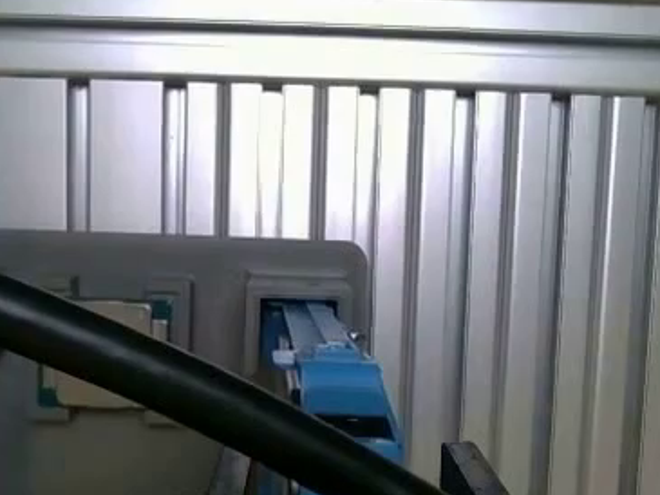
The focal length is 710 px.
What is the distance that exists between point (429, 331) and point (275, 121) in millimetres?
109

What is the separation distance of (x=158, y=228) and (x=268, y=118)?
0.06 m

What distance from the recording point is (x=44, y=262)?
28.0 cm

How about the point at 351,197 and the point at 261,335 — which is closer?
the point at 261,335

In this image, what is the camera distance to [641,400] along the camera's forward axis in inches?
12.26

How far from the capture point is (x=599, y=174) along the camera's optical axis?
0.31 metres

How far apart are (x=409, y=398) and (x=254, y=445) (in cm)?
23.7

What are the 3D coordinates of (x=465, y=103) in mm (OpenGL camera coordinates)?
(56, 60, -303)

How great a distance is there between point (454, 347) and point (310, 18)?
15.0 cm

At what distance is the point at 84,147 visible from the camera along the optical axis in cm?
29.0

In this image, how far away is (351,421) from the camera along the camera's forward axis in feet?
0.44

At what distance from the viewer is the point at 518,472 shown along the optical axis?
307 mm

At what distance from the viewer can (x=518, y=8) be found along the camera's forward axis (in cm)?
30.1

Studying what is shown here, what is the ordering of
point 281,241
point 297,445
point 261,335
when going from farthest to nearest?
point 281,241
point 261,335
point 297,445

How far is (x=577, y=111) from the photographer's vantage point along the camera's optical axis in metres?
0.30

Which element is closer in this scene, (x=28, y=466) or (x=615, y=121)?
(x=28, y=466)

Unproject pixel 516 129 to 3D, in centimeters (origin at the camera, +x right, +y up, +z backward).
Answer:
(7.8, 4.9, -30.4)
